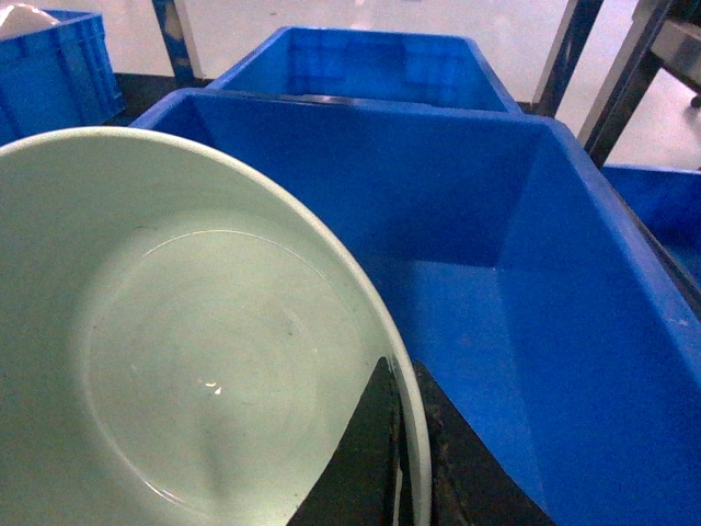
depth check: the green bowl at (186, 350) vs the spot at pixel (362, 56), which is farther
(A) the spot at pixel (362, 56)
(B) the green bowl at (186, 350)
(A)
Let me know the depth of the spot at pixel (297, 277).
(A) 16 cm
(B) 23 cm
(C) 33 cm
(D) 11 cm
(D)
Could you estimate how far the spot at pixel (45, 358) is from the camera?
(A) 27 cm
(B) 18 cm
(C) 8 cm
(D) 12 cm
(D)
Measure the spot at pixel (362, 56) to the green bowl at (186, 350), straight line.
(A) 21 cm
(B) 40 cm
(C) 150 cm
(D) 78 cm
(D)
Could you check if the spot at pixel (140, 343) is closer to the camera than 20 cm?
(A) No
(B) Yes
(B)
